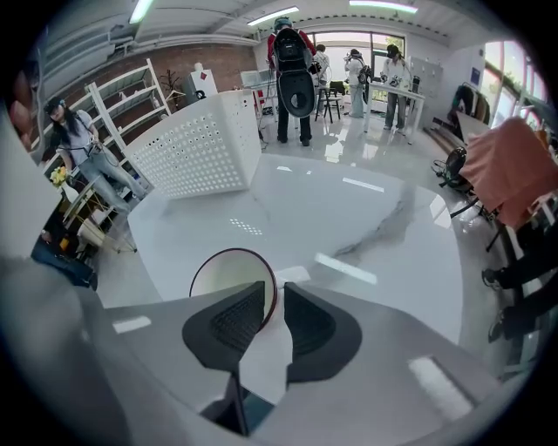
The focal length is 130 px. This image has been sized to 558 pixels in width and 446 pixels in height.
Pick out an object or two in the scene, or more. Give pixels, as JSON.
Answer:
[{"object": "cup", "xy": [221, 274]}, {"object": "basket", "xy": [196, 147]}]

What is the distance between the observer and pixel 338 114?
7.098 ft

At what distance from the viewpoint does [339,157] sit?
1.272 metres

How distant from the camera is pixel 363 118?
7.387 feet

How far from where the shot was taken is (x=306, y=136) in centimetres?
153.1

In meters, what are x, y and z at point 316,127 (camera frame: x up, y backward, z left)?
(1.578, -1.961, -0.683)

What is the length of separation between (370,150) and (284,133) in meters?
1.136

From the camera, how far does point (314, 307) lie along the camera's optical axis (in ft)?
0.275

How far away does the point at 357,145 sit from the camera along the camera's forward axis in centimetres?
142.4

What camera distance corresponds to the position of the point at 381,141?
1459 mm

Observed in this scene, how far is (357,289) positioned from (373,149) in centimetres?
187.2

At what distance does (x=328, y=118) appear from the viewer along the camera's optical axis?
2277 millimetres

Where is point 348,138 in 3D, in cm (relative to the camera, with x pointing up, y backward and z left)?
(116.0, -158.3, -101.6)
